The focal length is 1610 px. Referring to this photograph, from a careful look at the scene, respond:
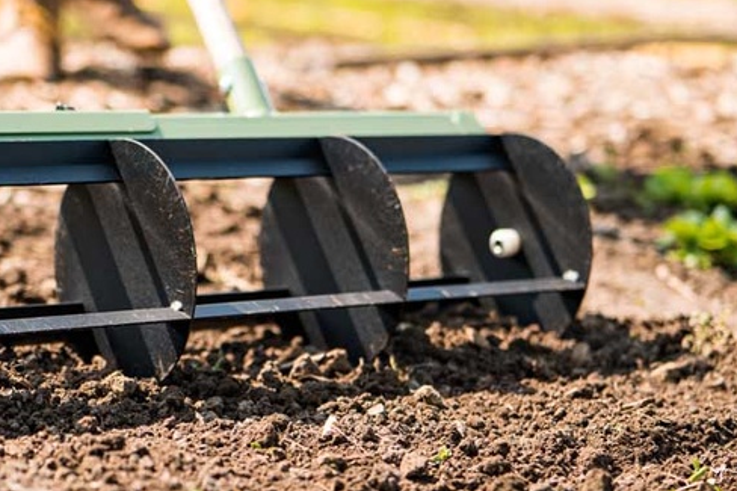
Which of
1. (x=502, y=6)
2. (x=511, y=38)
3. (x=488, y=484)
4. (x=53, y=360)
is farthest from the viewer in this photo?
(x=502, y=6)

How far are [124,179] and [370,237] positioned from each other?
0.52 m

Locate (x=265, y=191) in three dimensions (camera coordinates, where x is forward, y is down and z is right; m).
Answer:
(4.75, -0.16, -0.31)

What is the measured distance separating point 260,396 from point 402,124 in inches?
29.1

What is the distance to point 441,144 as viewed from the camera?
3475 mm

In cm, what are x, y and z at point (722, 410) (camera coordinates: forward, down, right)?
(312, 32, 68)

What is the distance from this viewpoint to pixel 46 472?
2.51m

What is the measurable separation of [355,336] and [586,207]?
0.57 metres

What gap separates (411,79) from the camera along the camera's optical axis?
6.15 meters

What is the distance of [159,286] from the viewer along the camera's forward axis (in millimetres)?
2983

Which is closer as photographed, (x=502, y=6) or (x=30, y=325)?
(x=30, y=325)

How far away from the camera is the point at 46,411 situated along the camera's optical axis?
277 cm

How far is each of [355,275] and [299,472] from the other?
0.72 meters

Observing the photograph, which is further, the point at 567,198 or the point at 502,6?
the point at 502,6

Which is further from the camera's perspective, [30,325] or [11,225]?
[11,225]

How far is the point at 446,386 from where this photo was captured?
316 centimetres

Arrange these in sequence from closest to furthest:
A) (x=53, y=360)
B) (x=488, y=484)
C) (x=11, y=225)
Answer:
(x=488, y=484) < (x=53, y=360) < (x=11, y=225)

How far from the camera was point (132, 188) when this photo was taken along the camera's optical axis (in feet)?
9.74

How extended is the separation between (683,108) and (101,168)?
346 centimetres

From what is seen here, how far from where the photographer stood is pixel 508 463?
270cm

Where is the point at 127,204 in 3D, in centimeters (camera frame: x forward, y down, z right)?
(303, -8, -45)

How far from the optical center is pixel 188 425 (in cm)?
277

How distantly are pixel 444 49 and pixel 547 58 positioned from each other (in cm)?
49
